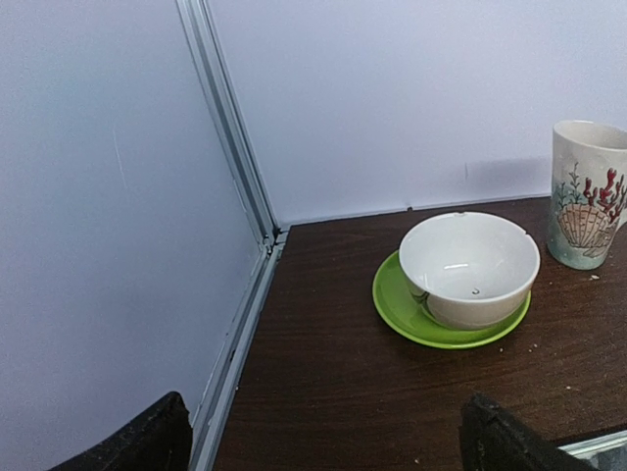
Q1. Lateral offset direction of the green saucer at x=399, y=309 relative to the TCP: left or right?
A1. Right for the green saucer at x=399, y=309.

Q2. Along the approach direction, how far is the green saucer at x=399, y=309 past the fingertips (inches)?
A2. 6.9 inches more.

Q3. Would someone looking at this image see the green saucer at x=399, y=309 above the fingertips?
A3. Yes.

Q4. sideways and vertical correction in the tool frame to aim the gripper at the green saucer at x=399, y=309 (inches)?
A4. Move 2.6 inches right and 3.3 inches down.

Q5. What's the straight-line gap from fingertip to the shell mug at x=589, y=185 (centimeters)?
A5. Looks like 29.3 centimeters.

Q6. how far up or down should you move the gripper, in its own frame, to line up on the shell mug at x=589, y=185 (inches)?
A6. It's 1.7 inches up in the gripper's frame.

